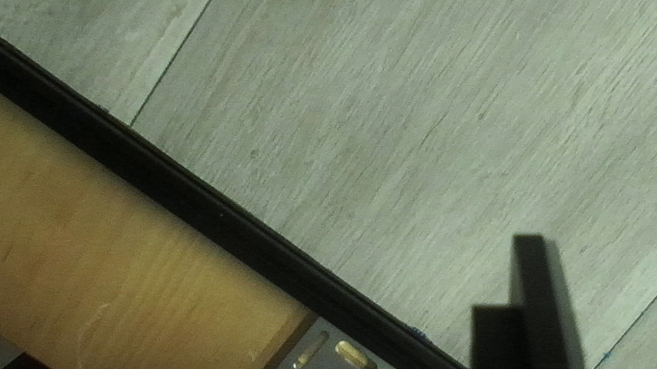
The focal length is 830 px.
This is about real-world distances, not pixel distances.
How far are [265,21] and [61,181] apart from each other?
0.142 metres

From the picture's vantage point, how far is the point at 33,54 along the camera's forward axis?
19.23 inches

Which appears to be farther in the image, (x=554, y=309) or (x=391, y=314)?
(x=391, y=314)

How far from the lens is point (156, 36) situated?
48.7 centimetres

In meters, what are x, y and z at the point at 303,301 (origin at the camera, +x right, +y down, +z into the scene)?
(-0.013, 0.065, 0.460)

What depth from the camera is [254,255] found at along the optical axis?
46.2 cm

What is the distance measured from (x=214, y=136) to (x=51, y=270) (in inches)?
4.61

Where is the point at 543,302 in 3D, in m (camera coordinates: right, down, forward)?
(0.032, 0.017, 0.119)

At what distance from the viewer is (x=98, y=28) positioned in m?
0.491

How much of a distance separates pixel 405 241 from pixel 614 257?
12.4 cm

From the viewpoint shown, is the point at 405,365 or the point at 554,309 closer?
the point at 554,309

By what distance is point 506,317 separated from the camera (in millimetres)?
128

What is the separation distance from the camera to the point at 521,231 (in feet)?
1.561

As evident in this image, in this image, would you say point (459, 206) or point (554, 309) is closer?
point (554, 309)

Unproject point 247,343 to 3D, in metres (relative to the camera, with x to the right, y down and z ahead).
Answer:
(-0.045, 0.091, 0.477)

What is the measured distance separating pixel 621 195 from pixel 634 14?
0.101m

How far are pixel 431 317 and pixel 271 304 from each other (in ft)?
0.316

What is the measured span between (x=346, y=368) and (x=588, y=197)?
0.172 metres

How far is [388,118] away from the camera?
0.477 meters

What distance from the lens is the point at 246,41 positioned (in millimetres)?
482

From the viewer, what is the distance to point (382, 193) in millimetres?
485
